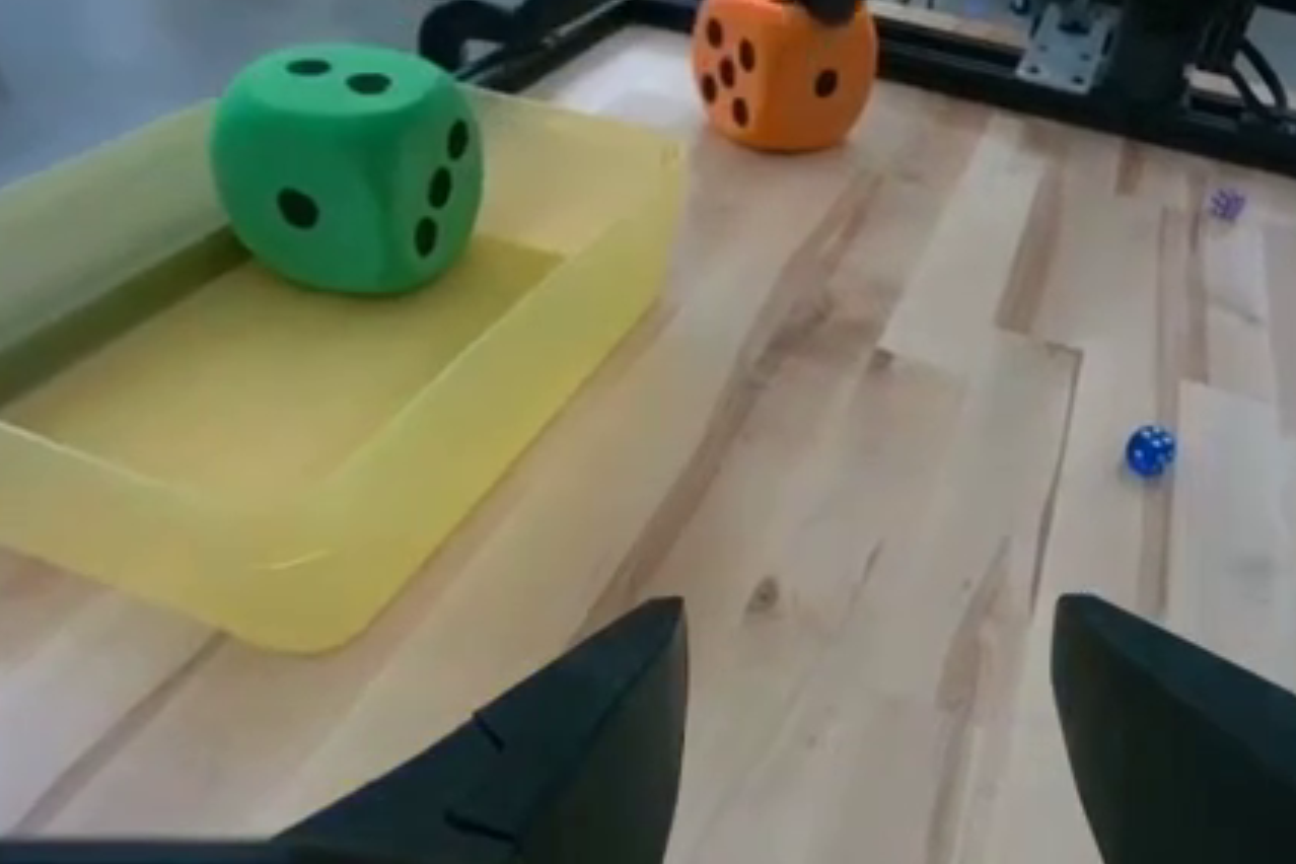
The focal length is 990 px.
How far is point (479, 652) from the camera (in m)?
0.289
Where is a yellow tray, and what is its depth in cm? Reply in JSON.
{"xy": [223, 436], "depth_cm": 34.5}
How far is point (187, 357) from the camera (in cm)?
37.4
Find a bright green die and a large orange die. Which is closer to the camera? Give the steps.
Bright green die: pixel (345, 126), depth ≈ 36.5 cm
Large orange die: pixel (786, 68), depth ≈ 53.7 cm
Comparison: 36.5 < 53.7
Closer: bright green die
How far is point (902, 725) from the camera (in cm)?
28.6
